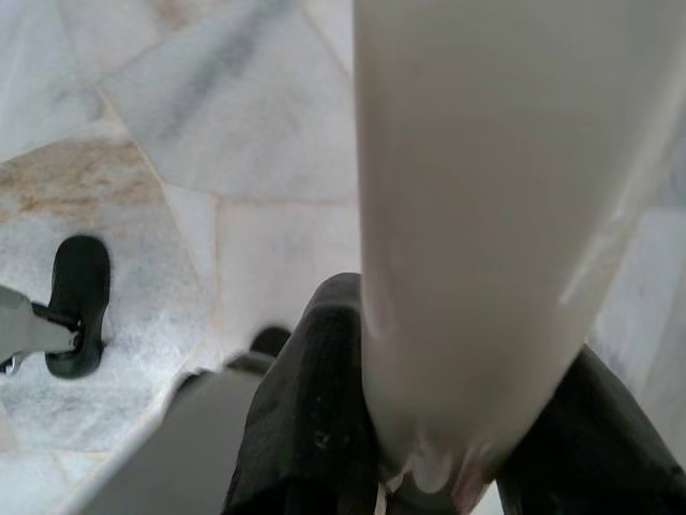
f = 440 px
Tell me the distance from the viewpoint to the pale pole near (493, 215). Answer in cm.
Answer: 6.6
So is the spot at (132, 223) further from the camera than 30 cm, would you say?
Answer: Yes
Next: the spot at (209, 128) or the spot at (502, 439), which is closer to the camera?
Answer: spot at (502, 439)
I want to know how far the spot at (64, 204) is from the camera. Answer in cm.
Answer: 60.6
